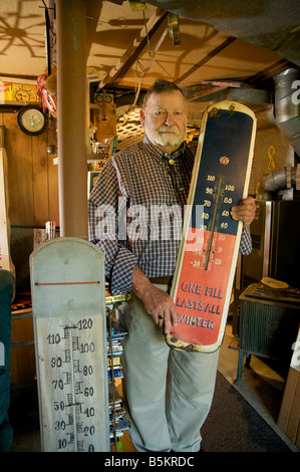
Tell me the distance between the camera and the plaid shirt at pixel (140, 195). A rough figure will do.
151 centimeters

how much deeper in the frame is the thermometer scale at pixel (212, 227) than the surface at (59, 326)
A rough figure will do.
34 centimeters

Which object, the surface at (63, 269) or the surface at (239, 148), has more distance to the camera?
the surface at (239, 148)

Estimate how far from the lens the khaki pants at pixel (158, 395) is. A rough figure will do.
158 centimeters

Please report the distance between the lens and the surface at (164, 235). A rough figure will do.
152 centimeters

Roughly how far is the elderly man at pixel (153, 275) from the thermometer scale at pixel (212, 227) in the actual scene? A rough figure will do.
28 centimeters

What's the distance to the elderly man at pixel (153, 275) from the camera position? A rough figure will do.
153 centimeters

